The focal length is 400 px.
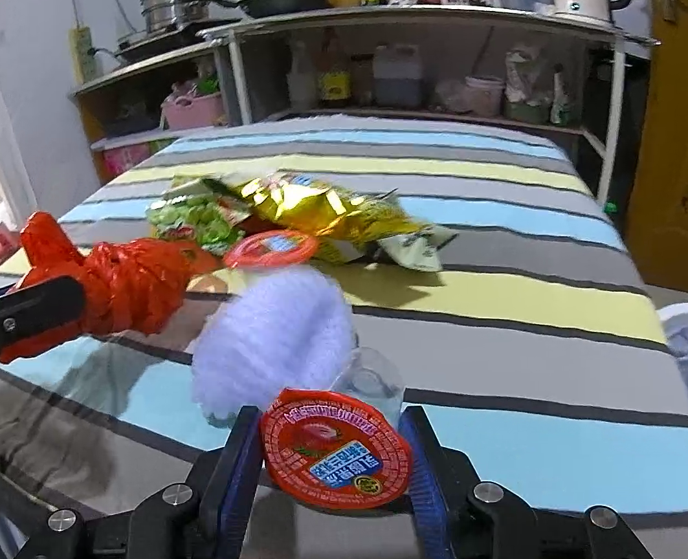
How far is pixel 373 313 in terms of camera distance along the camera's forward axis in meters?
0.211

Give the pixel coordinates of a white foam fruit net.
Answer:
(273, 338)

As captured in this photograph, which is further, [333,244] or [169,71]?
[169,71]

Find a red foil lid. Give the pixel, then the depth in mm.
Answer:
[334,456], 103 mm

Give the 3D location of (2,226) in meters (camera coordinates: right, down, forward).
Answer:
(-1.880, -0.359, 1.593)

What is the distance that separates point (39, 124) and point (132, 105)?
361 millimetres

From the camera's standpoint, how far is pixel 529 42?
0.892 metres

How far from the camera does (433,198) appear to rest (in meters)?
0.325

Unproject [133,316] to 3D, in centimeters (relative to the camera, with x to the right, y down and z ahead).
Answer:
(-9.3, 1.5, 15.9)

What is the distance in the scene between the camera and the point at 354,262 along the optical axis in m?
0.252

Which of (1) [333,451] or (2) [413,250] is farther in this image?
(2) [413,250]

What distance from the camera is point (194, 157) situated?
498 mm

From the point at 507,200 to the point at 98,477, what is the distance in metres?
0.340

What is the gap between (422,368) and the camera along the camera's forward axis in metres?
0.176

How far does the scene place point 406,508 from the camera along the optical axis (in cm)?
12.0

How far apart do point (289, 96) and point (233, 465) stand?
1368mm

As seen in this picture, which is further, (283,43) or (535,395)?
(283,43)

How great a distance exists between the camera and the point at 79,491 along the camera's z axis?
0.122 metres

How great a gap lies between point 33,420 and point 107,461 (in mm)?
66

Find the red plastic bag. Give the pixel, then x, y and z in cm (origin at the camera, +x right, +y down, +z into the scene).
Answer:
(129, 285), at (-9.3, 0.1, 15.6)
